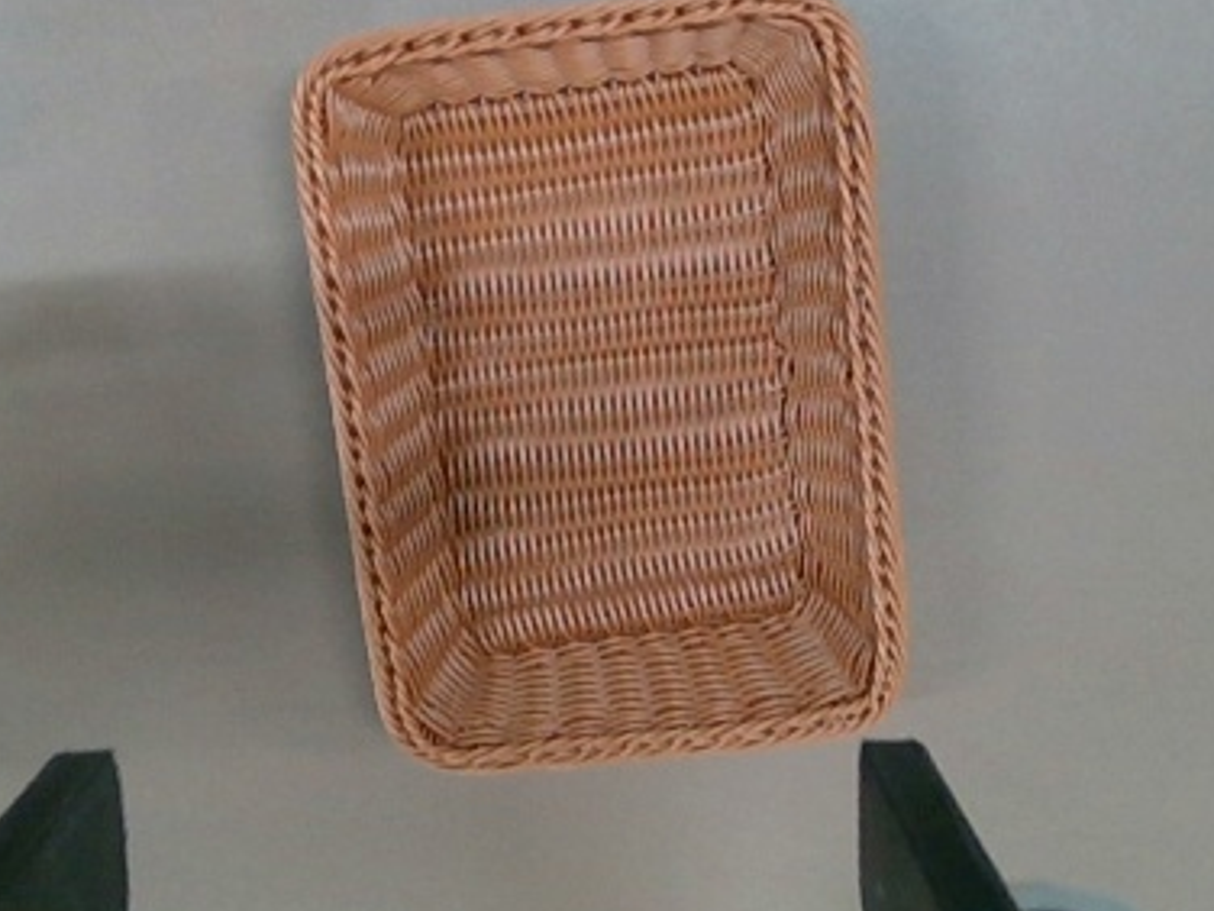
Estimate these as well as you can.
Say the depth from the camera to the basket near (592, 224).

approx. 591 mm

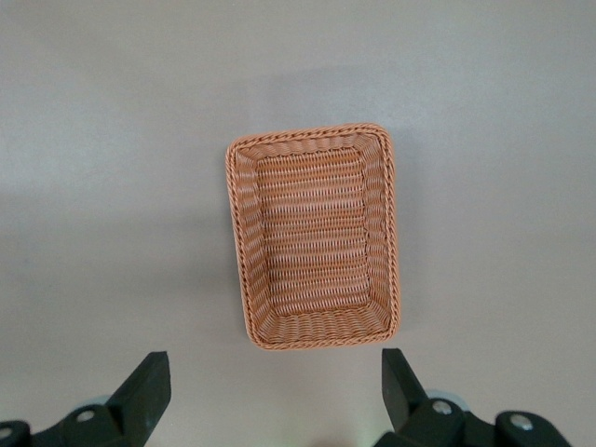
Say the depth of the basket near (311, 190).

approx. 586 mm

